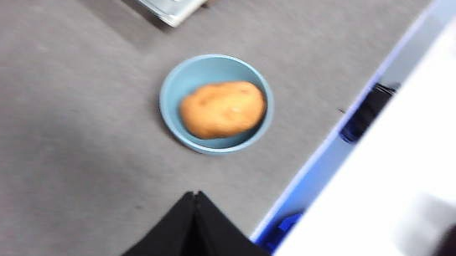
[request] What left-right shift would put the TCP in line with the blue strip at <326, 166> in millimeters?
[reply] I'd say 152 mm right.
[request] Is the closest approach of the TCP's axis to the bowl at <200, 70> within 10 mm? Return a boolean.
[reply] false
[request] please estimate depth for the bowl at <200, 70>
[millimeters]
[reply] Estimated at 447 mm.
[request] What is the projected distance from the fingertips to the blue strip at <326, 166> along the approach direction in millimeters?
[reply] 292 mm more.
